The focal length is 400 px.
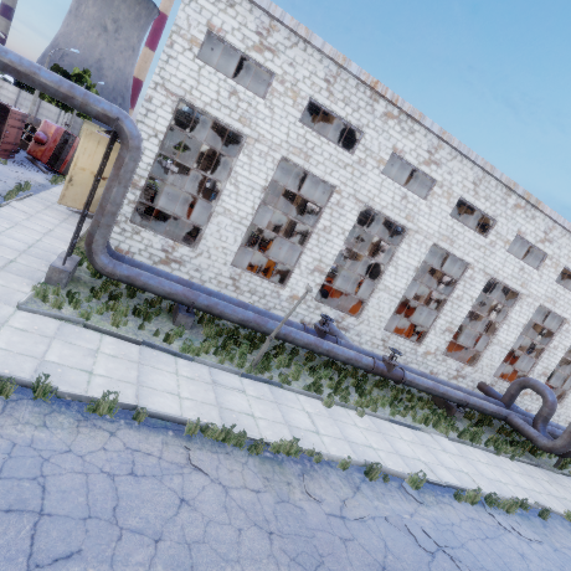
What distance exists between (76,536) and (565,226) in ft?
84.2

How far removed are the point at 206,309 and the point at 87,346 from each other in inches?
174

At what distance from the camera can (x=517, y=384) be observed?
20.6m

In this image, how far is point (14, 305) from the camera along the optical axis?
941 centimetres

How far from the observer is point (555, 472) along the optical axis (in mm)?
18234

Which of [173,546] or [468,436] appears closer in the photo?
[173,546]

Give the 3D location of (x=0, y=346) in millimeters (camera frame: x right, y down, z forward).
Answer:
(-5709, 1234, 7743)

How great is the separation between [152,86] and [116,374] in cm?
1096

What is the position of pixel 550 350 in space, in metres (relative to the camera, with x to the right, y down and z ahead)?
(16.72, 4.16, 25.53)

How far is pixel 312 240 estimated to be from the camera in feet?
60.1

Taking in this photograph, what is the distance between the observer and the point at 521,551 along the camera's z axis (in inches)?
398

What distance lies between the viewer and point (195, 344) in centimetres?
1241

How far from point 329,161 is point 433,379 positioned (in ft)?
36.2

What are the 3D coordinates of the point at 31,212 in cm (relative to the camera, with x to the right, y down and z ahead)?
(-1104, -314, 1702)

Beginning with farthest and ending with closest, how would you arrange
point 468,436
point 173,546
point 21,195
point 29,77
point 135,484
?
1. point 21,195
2. point 468,436
3. point 29,77
4. point 135,484
5. point 173,546

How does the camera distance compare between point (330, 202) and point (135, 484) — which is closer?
point (135, 484)

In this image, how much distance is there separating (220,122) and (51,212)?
9473 mm

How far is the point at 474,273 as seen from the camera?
2175cm

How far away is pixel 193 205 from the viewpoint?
30013mm

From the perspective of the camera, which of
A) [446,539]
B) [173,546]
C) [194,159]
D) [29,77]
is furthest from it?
[194,159]

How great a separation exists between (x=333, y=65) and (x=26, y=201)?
15003mm

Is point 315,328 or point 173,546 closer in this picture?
point 173,546

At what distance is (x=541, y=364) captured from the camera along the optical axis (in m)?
25.7
